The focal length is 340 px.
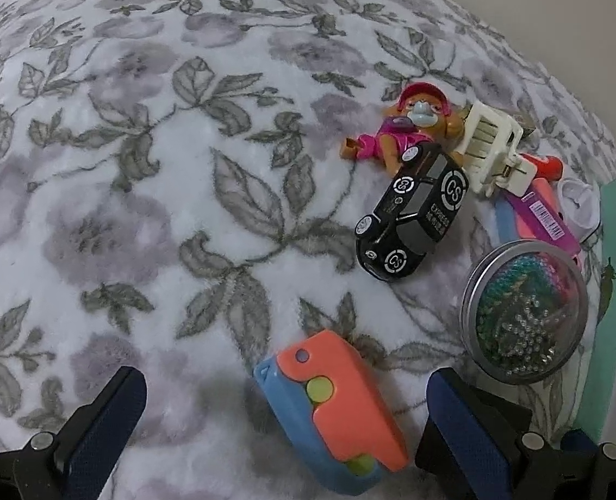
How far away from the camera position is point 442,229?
144mm

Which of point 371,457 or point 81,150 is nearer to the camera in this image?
point 371,457

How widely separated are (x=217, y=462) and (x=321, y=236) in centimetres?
11.5

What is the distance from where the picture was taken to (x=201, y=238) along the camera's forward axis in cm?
15.2

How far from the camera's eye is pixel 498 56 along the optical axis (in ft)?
0.951

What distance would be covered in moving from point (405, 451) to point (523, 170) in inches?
6.20

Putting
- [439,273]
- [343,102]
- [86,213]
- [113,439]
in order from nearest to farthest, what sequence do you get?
1. [113,439]
2. [86,213]
3. [439,273]
4. [343,102]

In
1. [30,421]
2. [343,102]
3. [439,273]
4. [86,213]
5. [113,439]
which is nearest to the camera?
[113,439]

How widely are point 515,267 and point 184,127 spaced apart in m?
0.185

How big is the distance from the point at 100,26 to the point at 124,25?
0.087 ft

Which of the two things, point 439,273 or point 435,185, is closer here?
point 435,185

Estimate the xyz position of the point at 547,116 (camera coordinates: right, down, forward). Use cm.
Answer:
(24.8, -14.1, 25.9)

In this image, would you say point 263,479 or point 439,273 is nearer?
point 263,479

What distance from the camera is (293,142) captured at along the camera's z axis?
0.182m

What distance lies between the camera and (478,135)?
175 millimetres

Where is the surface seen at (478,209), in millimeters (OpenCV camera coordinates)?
(109, -27, 193)

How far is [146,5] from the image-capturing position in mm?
219

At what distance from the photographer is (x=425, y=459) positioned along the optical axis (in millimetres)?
127

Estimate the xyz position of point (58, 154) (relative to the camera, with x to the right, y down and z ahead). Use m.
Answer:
(-0.145, -0.061, 0.152)

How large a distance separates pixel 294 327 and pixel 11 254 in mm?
157

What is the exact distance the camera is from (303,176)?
17.4 centimetres

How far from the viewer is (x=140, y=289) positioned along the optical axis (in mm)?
137
